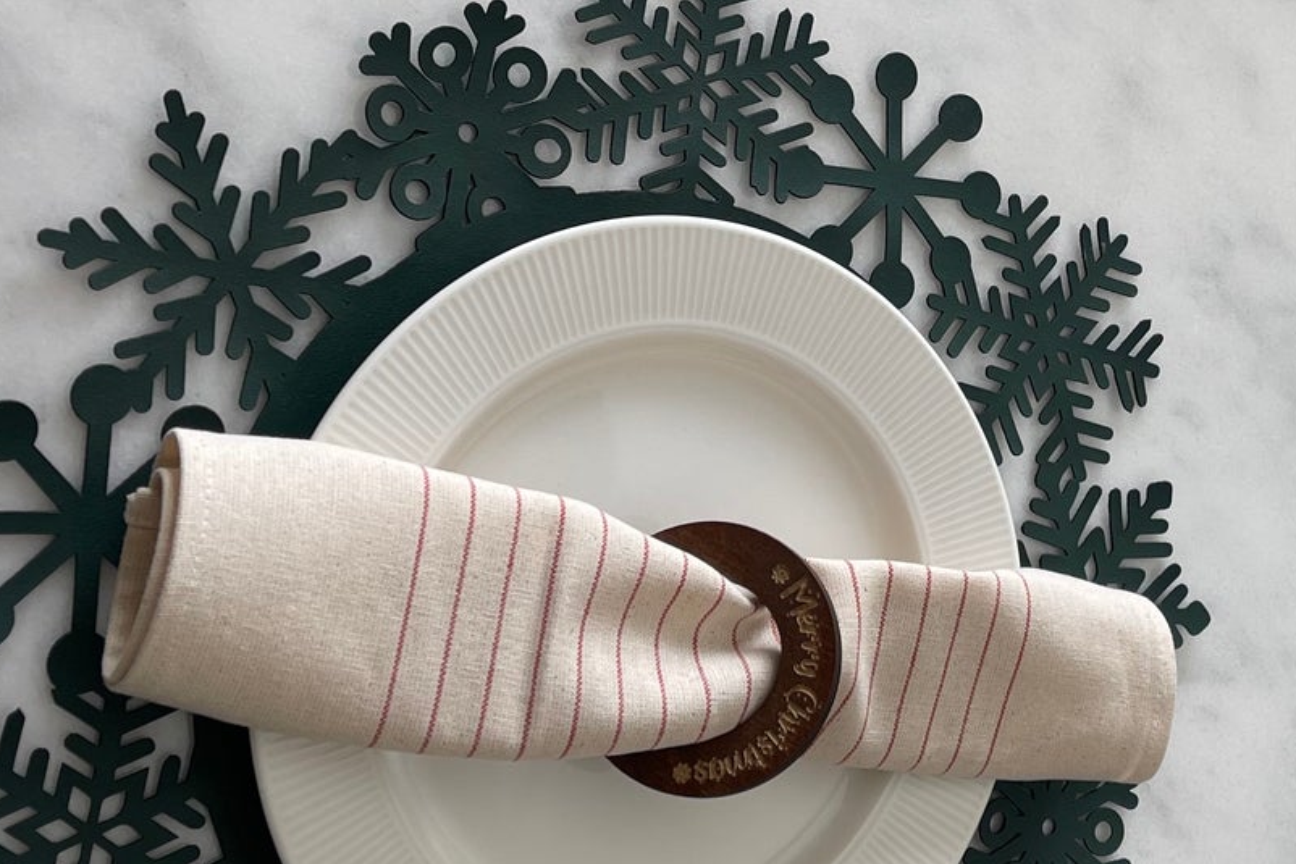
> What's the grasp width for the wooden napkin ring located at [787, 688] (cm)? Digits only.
7.3
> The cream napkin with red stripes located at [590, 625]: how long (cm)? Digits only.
29.3
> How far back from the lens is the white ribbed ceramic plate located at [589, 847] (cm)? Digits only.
101.5
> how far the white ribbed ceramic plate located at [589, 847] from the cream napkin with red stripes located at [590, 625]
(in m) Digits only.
0.090
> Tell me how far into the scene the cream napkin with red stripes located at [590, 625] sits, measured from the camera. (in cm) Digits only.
96.3
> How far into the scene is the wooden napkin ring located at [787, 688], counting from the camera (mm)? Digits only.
983
